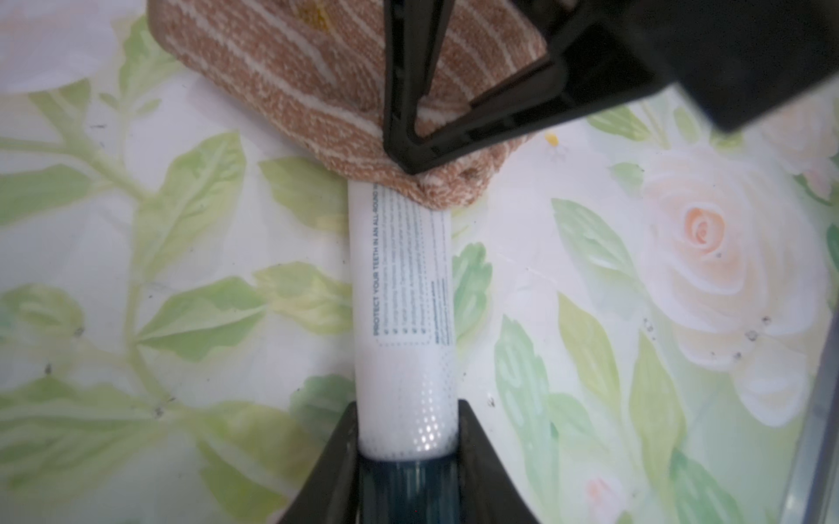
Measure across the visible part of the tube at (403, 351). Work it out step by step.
Actual size ≈ 3.4 cm
Edges: (355, 353), (455, 349)
Size in the image = √((455 - 355)² + (353 - 349)²) = 100 px
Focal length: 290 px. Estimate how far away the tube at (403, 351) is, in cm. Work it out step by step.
Depth = focal length × actual size / size in the image = 290 × 3.4 / 100 = 9.9 cm
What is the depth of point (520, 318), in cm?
11.9
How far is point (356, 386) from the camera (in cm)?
9.3
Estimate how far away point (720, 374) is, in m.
0.132
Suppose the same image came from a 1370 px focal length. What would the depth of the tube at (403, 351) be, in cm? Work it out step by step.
Depth = focal length × actual size / size in the image = 1370 × 3.4 / 100 = 46.6 cm
